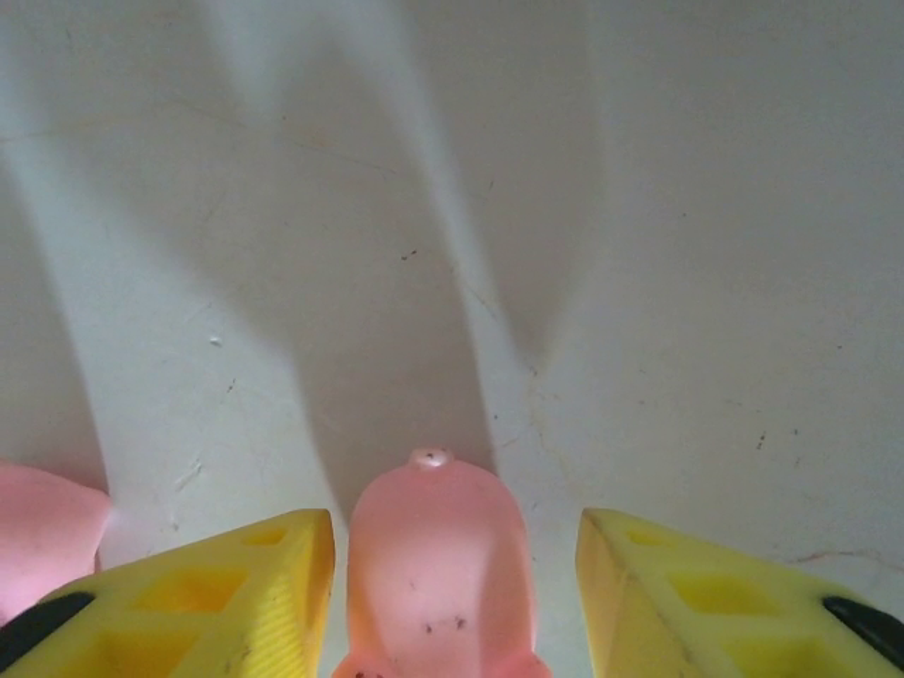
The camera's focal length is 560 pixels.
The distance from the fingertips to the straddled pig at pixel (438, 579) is 1.5 cm.
